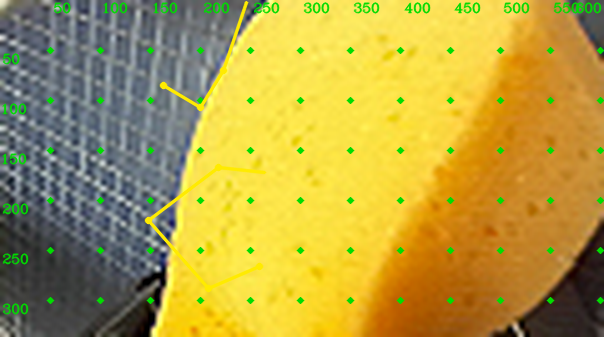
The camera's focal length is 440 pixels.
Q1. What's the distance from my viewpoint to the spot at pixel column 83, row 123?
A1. 0.859 meters

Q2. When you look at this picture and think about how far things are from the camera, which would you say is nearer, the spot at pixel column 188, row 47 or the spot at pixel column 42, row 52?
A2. the spot at pixel column 188, row 47

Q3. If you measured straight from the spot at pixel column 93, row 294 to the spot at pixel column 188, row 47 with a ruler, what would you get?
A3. 0.645 meters

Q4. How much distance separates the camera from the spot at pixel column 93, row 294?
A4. 0.981 meters

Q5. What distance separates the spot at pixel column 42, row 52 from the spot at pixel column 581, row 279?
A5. 0.988 meters

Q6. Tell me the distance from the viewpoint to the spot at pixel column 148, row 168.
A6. 0.809 meters

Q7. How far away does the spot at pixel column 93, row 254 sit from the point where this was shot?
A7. 0.945 meters

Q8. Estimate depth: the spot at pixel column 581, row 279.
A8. 0.540 meters

